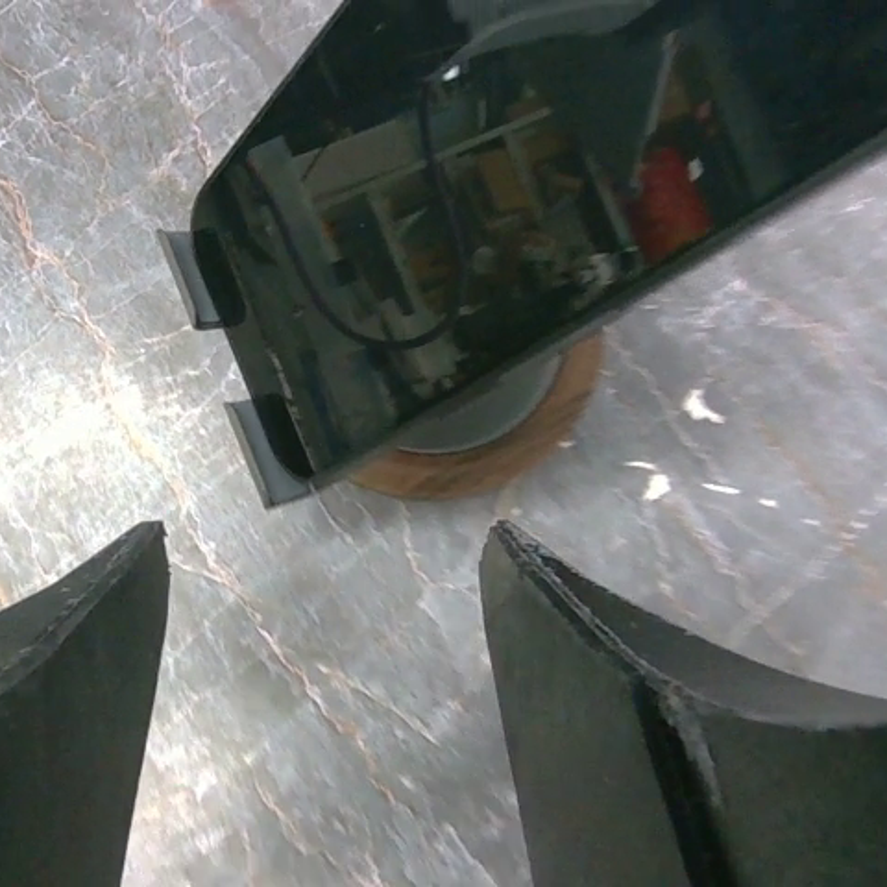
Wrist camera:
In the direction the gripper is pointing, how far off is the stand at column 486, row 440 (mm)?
About 50 mm along the axis.
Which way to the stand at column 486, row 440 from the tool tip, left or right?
My answer: right.
